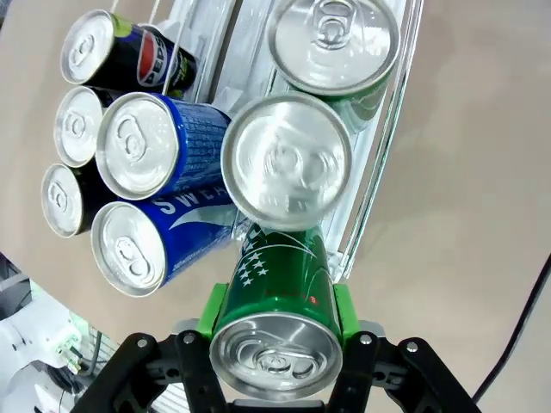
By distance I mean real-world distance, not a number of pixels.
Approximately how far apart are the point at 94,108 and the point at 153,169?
0.071 m

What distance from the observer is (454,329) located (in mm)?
252

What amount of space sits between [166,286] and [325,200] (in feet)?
0.844

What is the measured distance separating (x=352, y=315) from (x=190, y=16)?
287 millimetres

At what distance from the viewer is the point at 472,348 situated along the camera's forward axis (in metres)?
0.250

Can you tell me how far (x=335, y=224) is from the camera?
0.258 metres

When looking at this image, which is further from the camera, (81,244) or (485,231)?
(81,244)

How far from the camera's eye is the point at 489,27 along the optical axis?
7.39 inches

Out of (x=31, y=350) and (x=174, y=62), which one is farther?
(x=31, y=350)

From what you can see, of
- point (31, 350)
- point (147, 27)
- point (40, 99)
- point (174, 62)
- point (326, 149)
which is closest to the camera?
point (326, 149)

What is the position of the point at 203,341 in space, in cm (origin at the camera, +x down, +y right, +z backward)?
(4.5, -2.5, -10.5)

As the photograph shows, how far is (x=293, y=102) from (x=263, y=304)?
0.075 m

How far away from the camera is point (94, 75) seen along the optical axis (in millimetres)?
155

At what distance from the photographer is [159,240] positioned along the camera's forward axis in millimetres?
141

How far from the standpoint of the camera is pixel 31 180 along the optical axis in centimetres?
36.1

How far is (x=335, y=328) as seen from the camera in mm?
104

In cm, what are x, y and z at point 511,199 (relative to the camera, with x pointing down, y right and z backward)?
(-1.4, 20.5, -21.5)

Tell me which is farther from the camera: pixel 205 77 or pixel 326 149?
pixel 205 77

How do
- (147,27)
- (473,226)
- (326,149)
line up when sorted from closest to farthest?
(326,149) < (147,27) < (473,226)

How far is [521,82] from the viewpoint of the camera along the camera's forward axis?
0.190 metres

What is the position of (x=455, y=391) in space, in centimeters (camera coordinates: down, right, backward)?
(5.3, 5.4, -7.2)

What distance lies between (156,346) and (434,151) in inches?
9.23

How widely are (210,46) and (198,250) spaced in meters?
0.189
